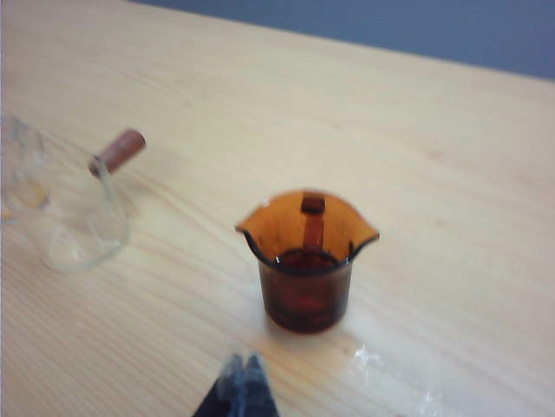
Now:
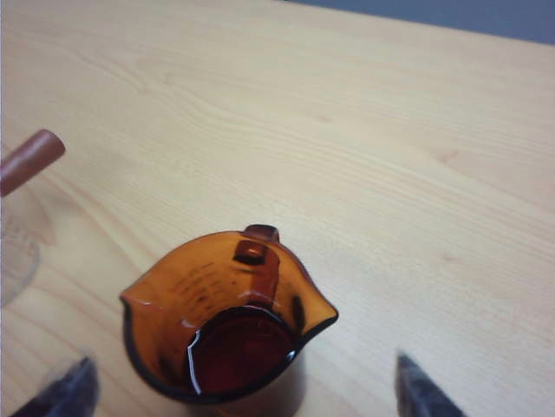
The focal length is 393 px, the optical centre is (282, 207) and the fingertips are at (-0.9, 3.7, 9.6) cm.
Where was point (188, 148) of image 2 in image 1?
[232, 148]
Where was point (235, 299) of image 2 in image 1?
[298, 241]
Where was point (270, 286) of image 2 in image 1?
[323, 231]
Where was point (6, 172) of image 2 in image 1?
[107, 157]
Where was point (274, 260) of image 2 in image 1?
[329, 208]
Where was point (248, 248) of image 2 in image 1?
[311, 201]
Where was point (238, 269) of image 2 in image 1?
[302, 218]
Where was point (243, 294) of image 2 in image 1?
[303, 238]
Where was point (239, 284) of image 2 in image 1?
[302, 230]
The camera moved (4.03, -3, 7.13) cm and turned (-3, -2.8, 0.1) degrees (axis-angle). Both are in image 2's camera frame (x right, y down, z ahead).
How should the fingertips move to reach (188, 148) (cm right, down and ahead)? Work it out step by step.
Match in image 1: (232, 148)
Lens distortion: small
Corrected for the turn = (232, 148) rotated by (3, 2.8, -0.1) degrees = (251, 127)
Parallax in x = 251 - 188 = 63 px
Pixels from centre = 251 - 282 = -31 px
Depth = (focal length × move right - pixels from centre × move ahead) / parallax = (393 × 4.03 - (-31) × 7.13) / 63 = (1583.79 - (-221.03)) / 63 = 1804.82 / 63 = 28.6 cm
Right of the camera = (x - centre x) × depth / focal length = (188 - 282) × 28.6 / 393 = -6.8 cm
Down from the camera = (y - centre y) × depth / focal length = (148 - 207) × 28.6 / 393 = -4.3 cm
Offset = (right, down, depth) - fingertips = (-6.8, -4.3, 28.6) - (-0.9, 3.7, 9.6) = (-5.9, -8.0, 19.0) cm
Between the fingers? no
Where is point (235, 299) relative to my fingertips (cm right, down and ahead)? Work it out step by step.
Match in image 1: (298, 241)
Lens distortion: small
Corrected for the turn = (298, 241) rotated by (3, 2.8, -0.1) degrees = (317, 220)
Parallax in x = 317 - 235 = 82 px
Pixels from centre = 317 - 282 = 35 px
Depth = (focal length × move right - pixels from centre × move ahead) / parallax = (393 × 4.03 - 35 × 7.13) / 82 = (1583.79 - 249.55) / 82 = 1334.24 / 82 = 16.3 cm
Right of the camera = (x - centre x) × depth / focal length = (235 - 282) × 16.3 / 393 = -1.9 cm
Down from the camera = (y - centre y) × depth / focal length = (299 - 207) × 16.3 / 393 = 3.8 cm
Offset = (right, down, depth) - fingertips = (-1.9, 3.8, 16.3) - (-0.9, 3.7, 9.6) = (-1.0, 0.1, 6.7) cm
Between the fingers? no
